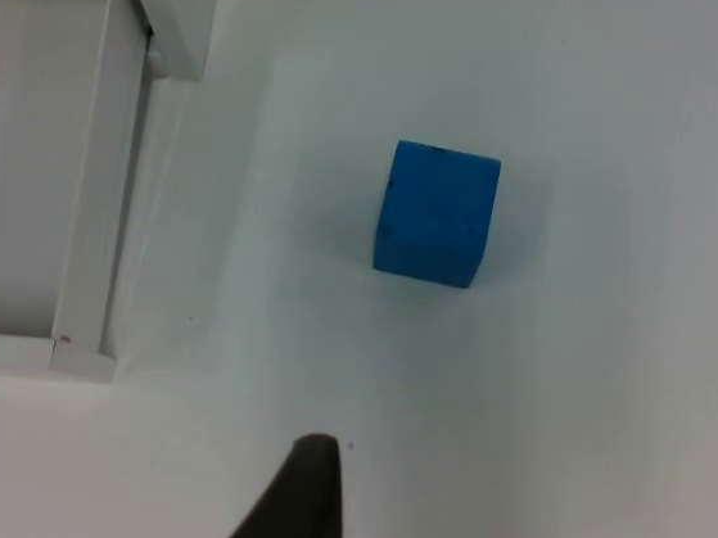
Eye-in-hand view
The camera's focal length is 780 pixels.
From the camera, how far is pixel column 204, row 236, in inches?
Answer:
15.9
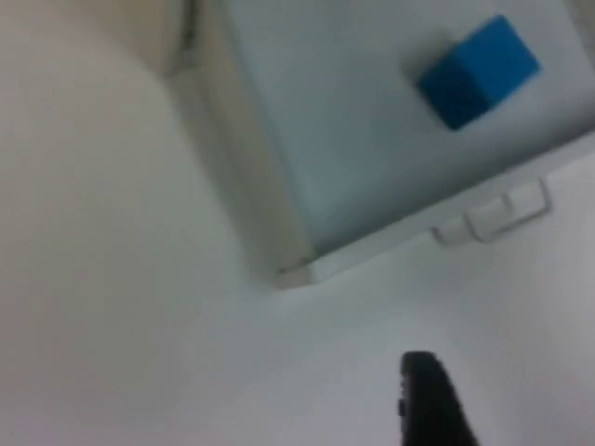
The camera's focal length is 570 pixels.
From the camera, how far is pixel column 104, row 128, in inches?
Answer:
15.0
